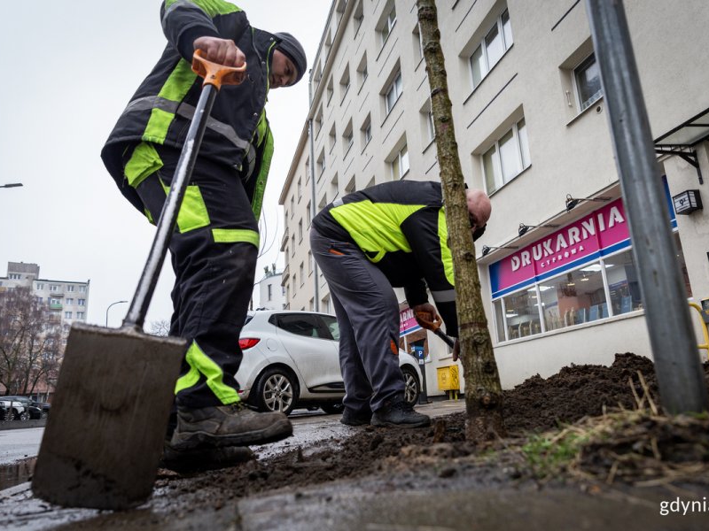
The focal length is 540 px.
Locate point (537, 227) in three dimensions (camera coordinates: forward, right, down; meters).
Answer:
(9.30, 3.16, -0.65)

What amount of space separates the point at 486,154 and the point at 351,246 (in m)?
8.75

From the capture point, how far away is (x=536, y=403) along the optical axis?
2988 millimetres

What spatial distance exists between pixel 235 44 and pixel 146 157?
63 cm

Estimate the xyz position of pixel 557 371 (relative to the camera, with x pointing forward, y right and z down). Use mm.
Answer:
(8917, 3359, 1756)

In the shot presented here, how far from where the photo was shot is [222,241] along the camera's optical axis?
7.13ft

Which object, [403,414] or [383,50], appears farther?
[383,50]

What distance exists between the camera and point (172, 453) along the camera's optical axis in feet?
6.69

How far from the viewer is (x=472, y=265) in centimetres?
203

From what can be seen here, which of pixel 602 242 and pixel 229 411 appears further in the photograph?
pixel 602 242

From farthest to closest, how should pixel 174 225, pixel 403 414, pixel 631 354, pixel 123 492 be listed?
1. pixel 631 354
2. pixel 403 414
3. pixel 174 225
4. pixel 123 492

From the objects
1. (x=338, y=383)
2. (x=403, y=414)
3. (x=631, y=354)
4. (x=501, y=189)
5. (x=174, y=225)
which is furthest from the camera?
(x=501, y=189)

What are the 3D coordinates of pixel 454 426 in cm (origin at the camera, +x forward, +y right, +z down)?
(280, 52, 83)

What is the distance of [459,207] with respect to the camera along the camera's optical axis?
2.10 metres

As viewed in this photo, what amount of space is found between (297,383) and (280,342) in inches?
24.4

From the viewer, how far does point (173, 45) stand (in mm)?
2447

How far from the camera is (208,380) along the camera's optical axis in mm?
1986

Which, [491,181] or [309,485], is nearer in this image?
[309,485]

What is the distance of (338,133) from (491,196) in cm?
1300

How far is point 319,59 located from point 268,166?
88.9 feet

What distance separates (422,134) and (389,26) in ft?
18.9

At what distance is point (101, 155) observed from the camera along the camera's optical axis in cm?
244

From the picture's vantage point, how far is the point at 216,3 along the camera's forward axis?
2.60 metres
